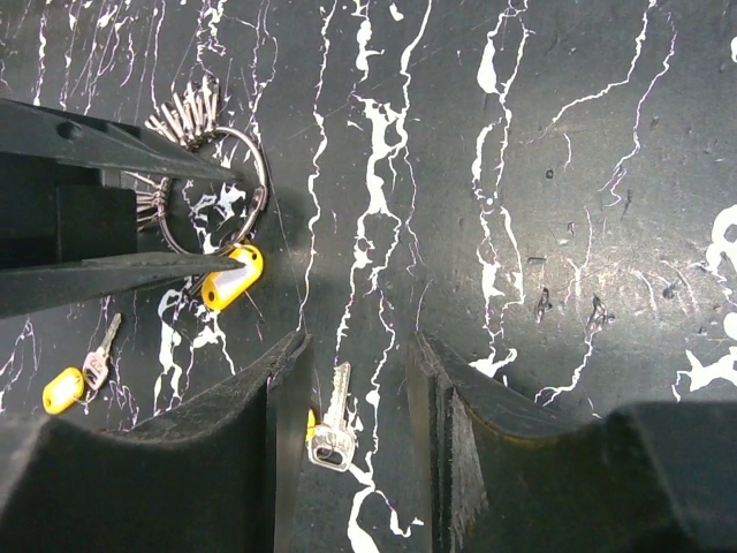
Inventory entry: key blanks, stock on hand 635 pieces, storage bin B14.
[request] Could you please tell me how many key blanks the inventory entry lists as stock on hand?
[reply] The entry lists 635 pieces on hand.
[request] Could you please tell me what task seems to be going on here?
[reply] A robot or hand-held gripper seems to be handling or sorting keys.
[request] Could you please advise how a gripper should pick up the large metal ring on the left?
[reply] Grip its rim firmly but gently.
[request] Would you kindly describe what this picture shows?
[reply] The picture shows dark gripper parts over a black surface with white marble-like veins, with a metal ring of keys, loose keys and yellow tags on it.
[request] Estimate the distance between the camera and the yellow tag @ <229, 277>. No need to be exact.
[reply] 0.26 m
